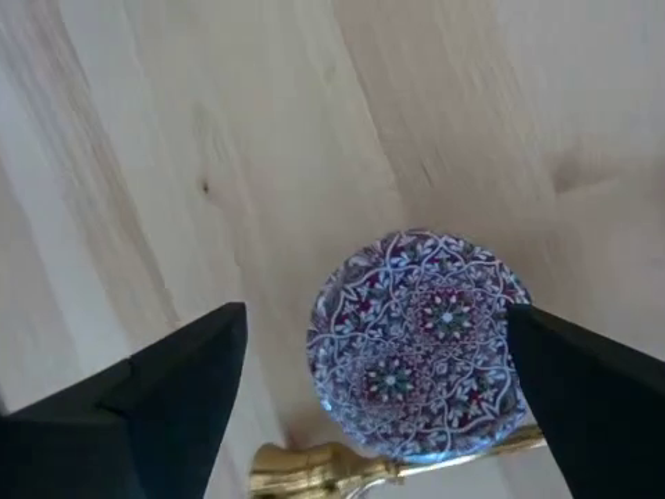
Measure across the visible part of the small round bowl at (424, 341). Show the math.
Physical span ≈ 6.2 cm
Opposite edges: (417, 230), (417, 462)
Span in the image = 462 − 230 = 232 px
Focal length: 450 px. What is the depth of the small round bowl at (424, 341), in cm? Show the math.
Distance = focal length × physical span / span in the image = 450 × 6.2 / 232 = 12.0 cm
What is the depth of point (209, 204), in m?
0.16
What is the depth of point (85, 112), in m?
0.17
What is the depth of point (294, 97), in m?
0.15
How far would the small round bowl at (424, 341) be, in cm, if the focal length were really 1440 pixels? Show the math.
Distance = focal length × physical span / span in the image = 1440 × 6.2 / 232 = 38.5 cm
